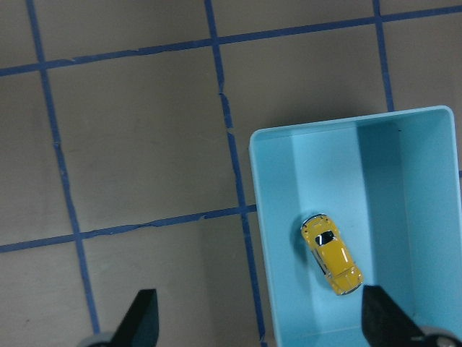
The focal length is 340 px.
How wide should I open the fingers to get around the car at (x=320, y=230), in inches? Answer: Approx. 1.7 inches
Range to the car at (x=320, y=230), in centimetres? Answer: Approx. 45.8 centimetres
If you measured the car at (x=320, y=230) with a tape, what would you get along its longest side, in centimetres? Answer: Approx. 11.8 centimetres
